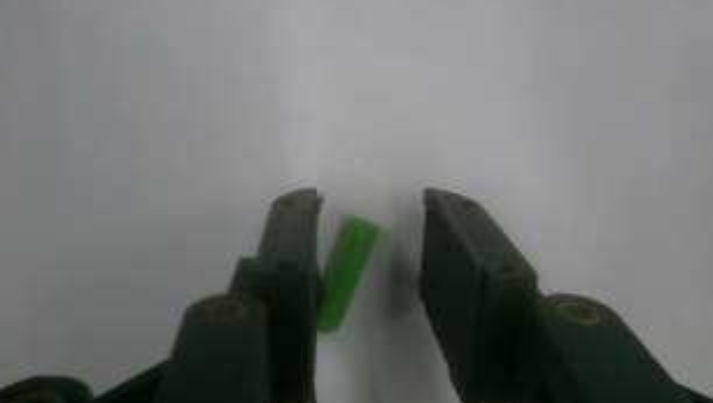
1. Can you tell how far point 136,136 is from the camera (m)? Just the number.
0.114
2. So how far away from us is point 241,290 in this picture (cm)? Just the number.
7.3
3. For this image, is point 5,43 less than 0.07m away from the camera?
no
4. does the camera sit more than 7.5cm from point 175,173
yes
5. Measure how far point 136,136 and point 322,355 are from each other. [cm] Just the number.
6.5
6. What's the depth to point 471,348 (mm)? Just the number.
73
